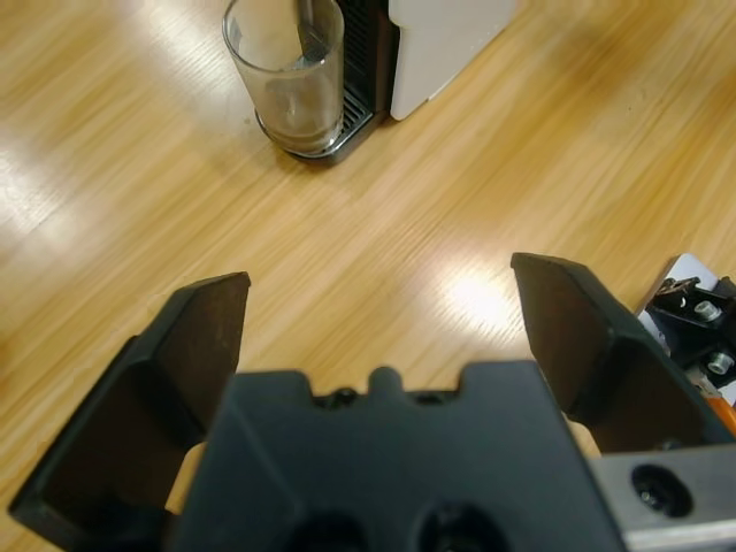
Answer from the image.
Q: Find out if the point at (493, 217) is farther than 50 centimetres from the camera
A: no
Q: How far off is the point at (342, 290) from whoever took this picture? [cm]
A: 28.5 centimetres
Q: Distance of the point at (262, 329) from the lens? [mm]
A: 275 millimetres
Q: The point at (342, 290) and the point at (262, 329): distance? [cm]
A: 7.1 centimetres
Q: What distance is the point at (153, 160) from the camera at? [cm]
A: 29.4 centimetres
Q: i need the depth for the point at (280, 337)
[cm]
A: 27.4 centimetres
